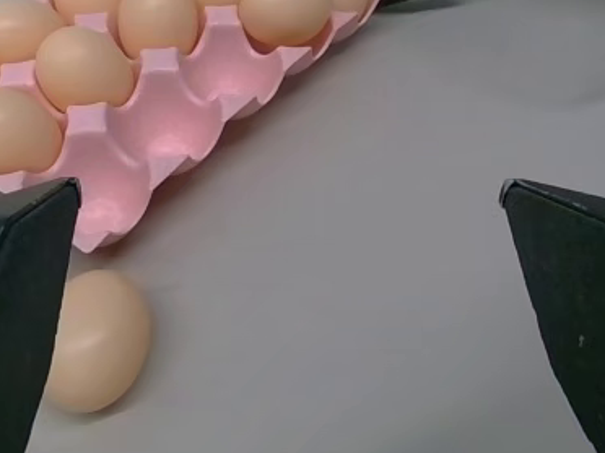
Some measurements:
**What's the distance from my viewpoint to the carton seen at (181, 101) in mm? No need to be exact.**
Maybe 285 mm.

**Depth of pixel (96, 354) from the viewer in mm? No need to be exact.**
Around 203 mm.

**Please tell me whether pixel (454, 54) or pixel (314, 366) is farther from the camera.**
pixel (454, 54)

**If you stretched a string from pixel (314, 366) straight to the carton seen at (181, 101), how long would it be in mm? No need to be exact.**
I'd say 131 mm.

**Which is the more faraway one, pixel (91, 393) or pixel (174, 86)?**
That's pixel (174, 86).

